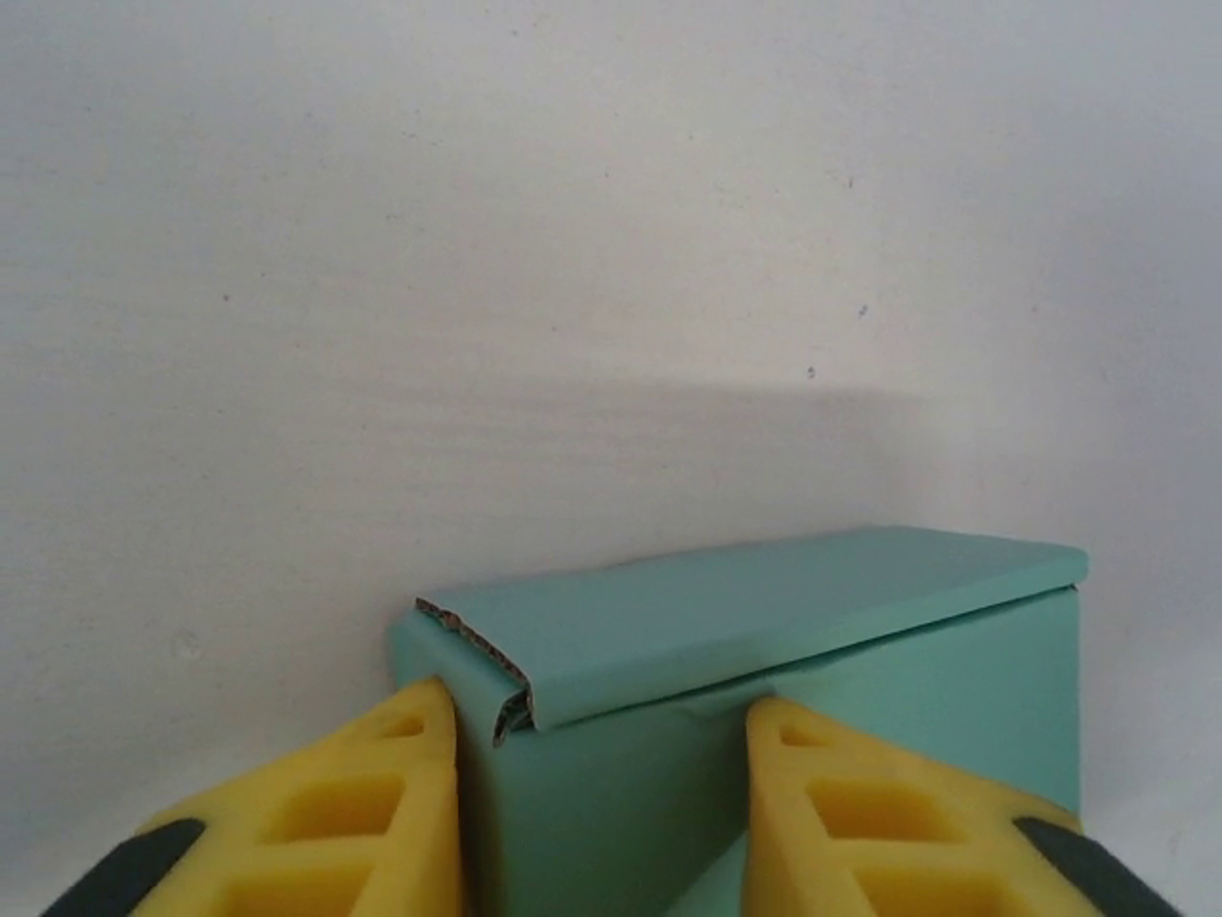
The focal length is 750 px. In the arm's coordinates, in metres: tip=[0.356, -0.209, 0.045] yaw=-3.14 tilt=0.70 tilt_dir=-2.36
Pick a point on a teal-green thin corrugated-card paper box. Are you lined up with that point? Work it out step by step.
Teal-green thin corrugated-card paper box: at (604, 686)
Going straight down, the gripper lands at: (619, 736)
Offset right in the image ≈ -0.010 m
Offset up in the image ≈ 0.011 m
Image right, in the arm's axes = (cos(yaw), sin(yaw)) = (cos(-3.14), sin(-3.14)) = (-1.000, -0.002)
Image up, in the arm's axes = (-sin(yaw), cos(yaw)) = (0.002, -1.000)
Move = offset right · image right + offset up · image up = -0.010 · (-1.000, -0.002) + 0.011 · (0.002, -1.000) = (0.010, -0.011) m
Goal = tip + move = (0.356, -0.209) + (0.010, -0.011) = (0.366, -0.220) m
Length of the move = √(0.010² + (-0.011)²) = 0.015 m
Lined up (within 0.02 m)? 0.015 < 0.02, so yes
